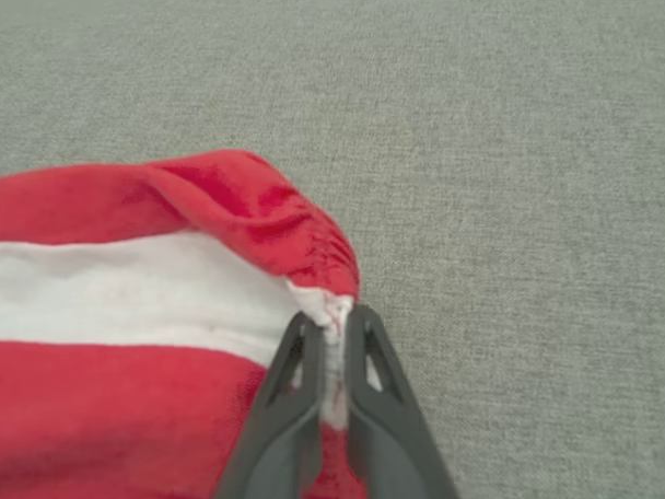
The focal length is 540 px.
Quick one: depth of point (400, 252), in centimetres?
16.3 centimetres from the camera.
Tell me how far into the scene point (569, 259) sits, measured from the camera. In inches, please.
The camera is 6.2 inches from point (569, 259).
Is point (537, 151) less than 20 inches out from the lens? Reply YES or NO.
YES
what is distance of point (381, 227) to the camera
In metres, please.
About 0.170 metres.
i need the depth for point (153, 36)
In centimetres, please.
About 27.0 centimetres from the camera.
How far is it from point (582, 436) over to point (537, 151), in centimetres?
Around 9.8 centimetres.
